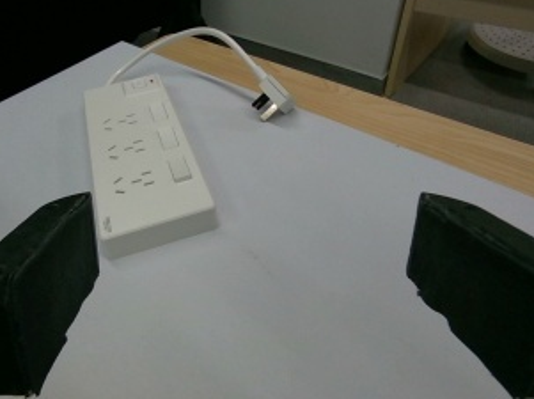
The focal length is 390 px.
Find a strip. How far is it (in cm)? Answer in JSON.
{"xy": [146, 162], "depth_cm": 32.0}
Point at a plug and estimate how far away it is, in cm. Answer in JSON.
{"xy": [272, 103], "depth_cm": 38.6}
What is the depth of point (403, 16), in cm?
123.8
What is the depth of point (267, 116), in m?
0.383
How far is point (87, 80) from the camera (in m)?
0.481
